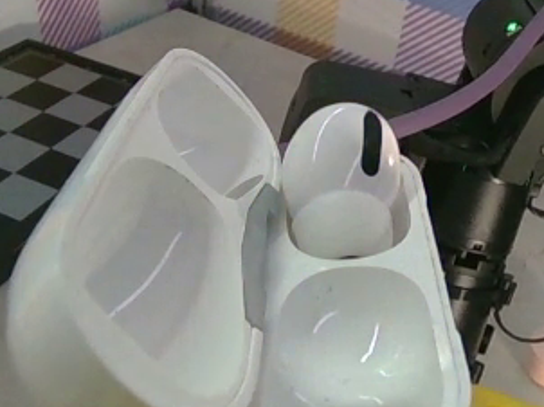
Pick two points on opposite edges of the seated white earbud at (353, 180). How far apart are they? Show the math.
Actual span ≈ 1.4 cm
Edges: (283, 180), (400, 180)
Span in the image = 400 − 283 = 117 px
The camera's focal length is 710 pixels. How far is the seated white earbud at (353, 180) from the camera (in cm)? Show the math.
Distance = focal length × actual span ÷ span in the image = 710 × 1.4 ÷ 117 = 8.5 cm
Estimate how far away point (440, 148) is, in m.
0.31
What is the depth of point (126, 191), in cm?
6.3
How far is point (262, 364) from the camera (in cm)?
6.2
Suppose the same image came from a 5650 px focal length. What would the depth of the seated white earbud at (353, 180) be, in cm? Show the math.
Distance = focal length × actual span ÷ span in the image = 5650 × 1.4 ÷ 117 = 67.6 cm
